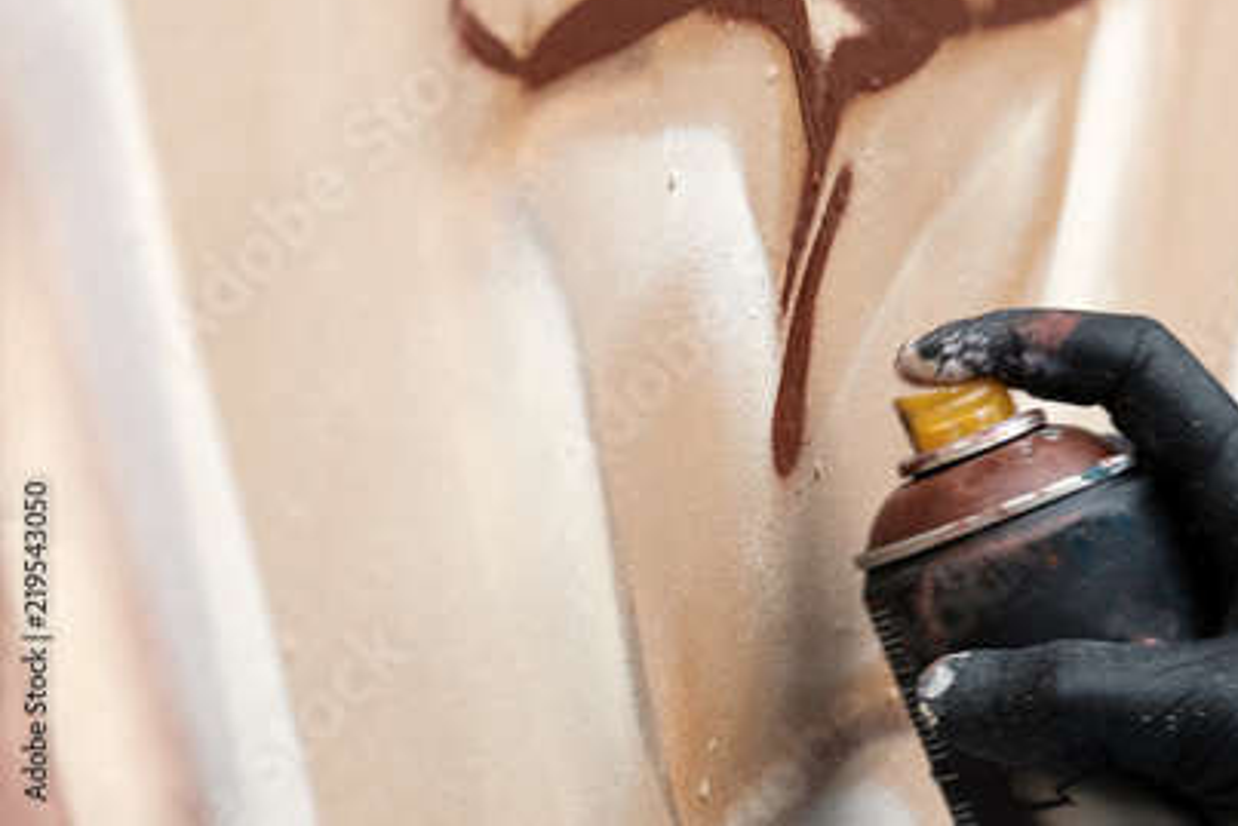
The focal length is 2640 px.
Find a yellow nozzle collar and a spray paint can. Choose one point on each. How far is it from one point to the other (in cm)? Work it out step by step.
Yellow nozzle collar: pixel (953, 413), depth: about 59.7 cm
Spray paint can: pixel (1024, 581), depth: about 57.2 cm
Gap across the image: about 3.8 cm
Depth gap = 59.7 - 57.2 = 2.5 cm
Total distance = sqrt(gap across the image^2 + depth gap^2) = sqrt(3.8^2 + 2.5^2) = 4.5 cm
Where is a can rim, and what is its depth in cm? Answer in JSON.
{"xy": [996, 514], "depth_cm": 57.4}
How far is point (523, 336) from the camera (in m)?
0.59
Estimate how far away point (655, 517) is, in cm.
62.3
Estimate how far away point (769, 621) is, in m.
0.66
